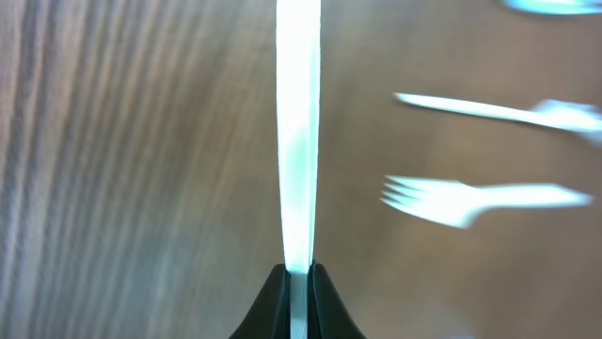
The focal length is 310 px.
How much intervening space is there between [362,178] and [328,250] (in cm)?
5.2

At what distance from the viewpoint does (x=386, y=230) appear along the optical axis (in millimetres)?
200

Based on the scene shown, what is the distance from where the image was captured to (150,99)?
0.447ft

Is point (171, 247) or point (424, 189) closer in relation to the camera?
point (171, 247)

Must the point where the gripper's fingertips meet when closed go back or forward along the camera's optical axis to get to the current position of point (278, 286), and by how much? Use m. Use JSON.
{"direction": "back", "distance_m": 0.019}

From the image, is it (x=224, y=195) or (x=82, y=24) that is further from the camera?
(x=224, y=195)

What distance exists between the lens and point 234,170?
15.9 centimetres

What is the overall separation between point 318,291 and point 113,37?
12.7cm

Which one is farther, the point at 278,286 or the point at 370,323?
the point at 370,323

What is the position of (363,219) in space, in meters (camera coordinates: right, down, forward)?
(0.039, 0.031, 0.192)

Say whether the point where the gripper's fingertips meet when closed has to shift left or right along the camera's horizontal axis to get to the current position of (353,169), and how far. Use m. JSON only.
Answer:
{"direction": "right", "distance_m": 0.031}

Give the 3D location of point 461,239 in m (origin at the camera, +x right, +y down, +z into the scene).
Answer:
(0.117, 0.051, 0.222)

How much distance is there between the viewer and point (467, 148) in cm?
19.0

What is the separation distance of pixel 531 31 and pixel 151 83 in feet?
0.665

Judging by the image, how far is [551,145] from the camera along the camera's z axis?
0.681 ft

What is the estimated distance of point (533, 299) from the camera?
0.910ft

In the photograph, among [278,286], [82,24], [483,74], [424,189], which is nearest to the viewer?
[278,286]

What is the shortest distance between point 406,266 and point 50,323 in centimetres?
22.1

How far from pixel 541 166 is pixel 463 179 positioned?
0.213ft

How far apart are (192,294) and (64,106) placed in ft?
0.394

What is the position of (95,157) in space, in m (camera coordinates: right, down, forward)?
(-0.095, -0.006, 0.140)

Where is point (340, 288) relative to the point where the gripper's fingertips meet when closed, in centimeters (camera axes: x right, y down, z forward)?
(2.8, 4.8, 11.6)

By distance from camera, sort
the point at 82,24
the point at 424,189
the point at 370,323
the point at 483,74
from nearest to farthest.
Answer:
the point at 82,24
the point at 483,74
the point at 424,189
the point at 370,323

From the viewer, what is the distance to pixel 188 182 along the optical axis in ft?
0.509

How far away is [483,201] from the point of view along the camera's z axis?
210 mm

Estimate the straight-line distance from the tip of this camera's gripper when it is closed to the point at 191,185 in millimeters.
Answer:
86

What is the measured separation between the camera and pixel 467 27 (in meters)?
0.159
